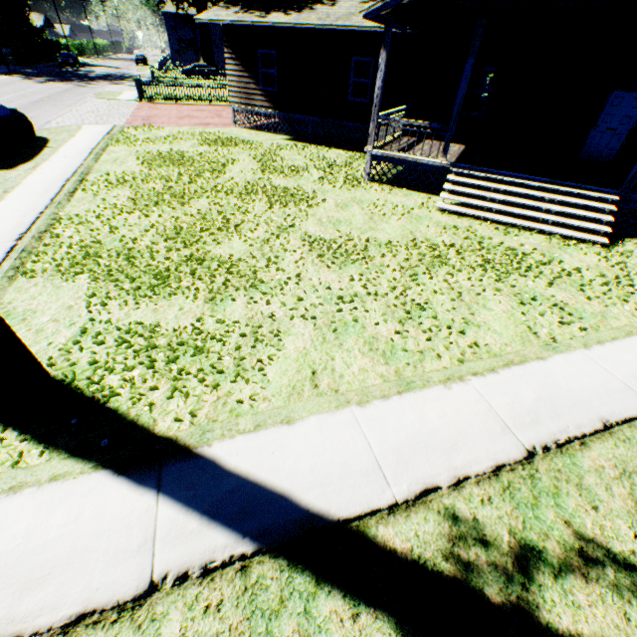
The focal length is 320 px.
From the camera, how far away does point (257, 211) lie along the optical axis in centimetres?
902

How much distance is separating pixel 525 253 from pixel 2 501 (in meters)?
9.97

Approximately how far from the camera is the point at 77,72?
40688mm

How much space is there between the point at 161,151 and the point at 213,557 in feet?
49.3

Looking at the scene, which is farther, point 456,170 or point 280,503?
point 456,170

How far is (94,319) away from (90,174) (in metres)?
8.28

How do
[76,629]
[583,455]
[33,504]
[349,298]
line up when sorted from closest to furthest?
1. [76,629]
2. [33,504]
3. [583,455]
4. [349,298]

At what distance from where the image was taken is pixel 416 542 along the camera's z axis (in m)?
2.92

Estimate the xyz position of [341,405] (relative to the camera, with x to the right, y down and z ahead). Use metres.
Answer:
(0.30, 1.10, 4.02)

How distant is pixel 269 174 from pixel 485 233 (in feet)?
25.1

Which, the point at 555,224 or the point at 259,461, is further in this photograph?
the point at 555,224

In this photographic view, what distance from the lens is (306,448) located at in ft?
11.7

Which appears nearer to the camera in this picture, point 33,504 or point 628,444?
point 33,504

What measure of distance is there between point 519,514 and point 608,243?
9119 mm

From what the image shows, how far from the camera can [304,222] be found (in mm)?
8609

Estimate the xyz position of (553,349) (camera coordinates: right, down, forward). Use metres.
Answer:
(3.76, 0.50, 5.08)

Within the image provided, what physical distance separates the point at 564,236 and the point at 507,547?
892cm

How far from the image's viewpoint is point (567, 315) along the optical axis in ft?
19.7

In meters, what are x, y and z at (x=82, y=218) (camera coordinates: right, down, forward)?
(-5.90, -2.50, 7.95)

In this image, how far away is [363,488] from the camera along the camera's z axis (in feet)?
10.7

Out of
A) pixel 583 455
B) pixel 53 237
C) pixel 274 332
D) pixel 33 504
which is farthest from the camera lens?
pixel 53 237

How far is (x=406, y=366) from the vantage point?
15.6 feet

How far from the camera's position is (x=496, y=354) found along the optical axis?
16.6ft
